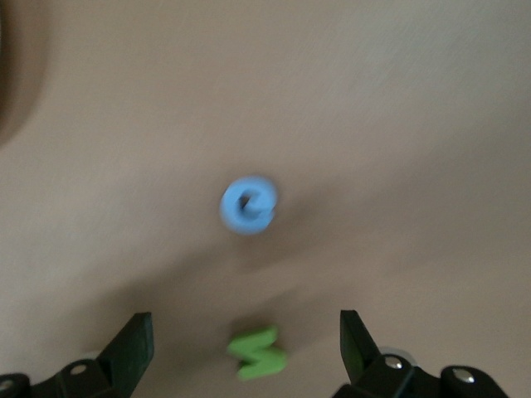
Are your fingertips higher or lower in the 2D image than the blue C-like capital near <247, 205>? The fingertips are lower in the 2D image.
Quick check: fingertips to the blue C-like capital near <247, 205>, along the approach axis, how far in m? 0.036 m along the approach axis.
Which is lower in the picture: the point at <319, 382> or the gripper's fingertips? The point at <319, 382> is lower in the picture.
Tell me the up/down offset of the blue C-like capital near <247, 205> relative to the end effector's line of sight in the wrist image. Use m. Jog 0.053 m up.
